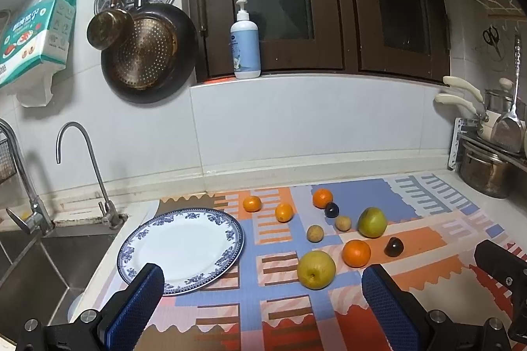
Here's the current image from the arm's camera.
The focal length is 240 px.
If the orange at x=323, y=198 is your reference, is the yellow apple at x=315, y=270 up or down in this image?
down
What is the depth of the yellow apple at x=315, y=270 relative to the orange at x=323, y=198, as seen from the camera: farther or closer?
closer
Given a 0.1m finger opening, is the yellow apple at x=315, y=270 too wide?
no
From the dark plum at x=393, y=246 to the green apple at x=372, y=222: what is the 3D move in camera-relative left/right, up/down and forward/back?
0.022m left, then 0.033m up, then 0.034m forward
